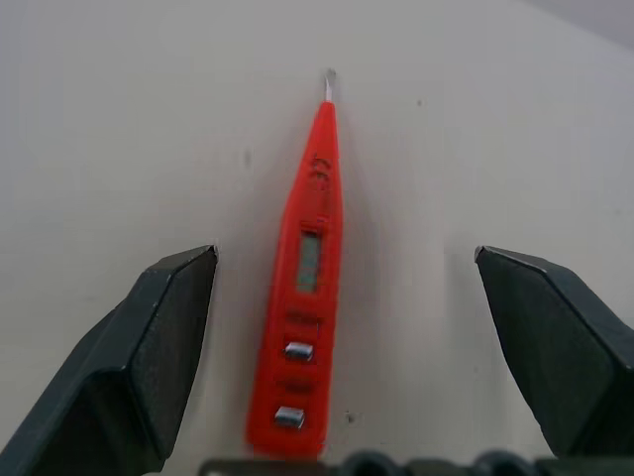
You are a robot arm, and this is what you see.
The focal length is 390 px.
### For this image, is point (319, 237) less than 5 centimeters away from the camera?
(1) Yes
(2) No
2

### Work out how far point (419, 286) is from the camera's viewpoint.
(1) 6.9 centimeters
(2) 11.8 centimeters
2

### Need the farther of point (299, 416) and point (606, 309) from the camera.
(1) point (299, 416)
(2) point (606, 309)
1

